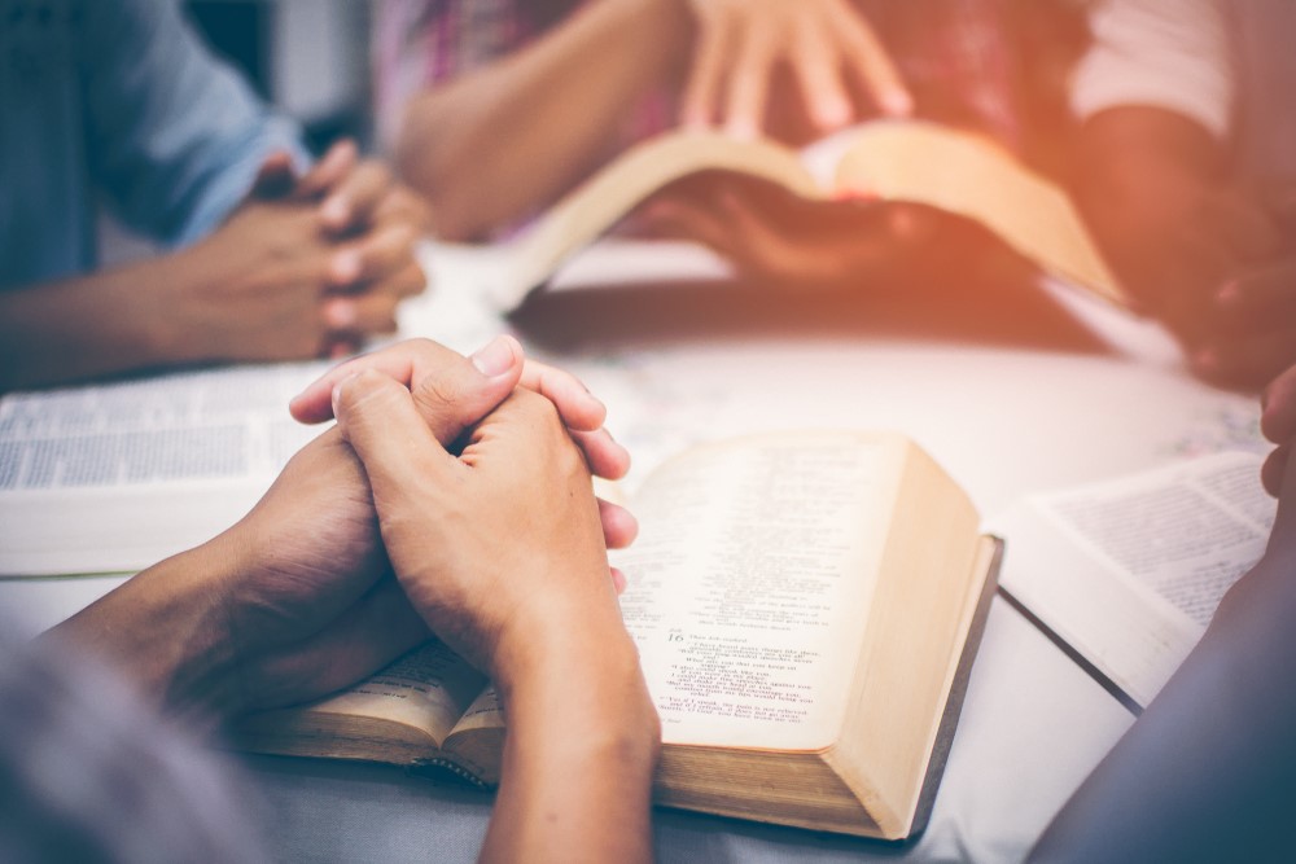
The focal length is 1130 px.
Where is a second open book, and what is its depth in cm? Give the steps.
Position in the image: (748, 640)
Opposite edges: (240, 744), (992, 578)
Size in pixels = √((992 − 240)² + (744 − 578)²) = 770 px
Physical size ≈ 27.0 cm
Depth = focal length × physical size ÷ size in pixels = 1130 × 27.0 ÷ 770 = 39.6 cm
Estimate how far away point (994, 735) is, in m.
0.398
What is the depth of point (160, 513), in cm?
49.3
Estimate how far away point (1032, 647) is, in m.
0.437
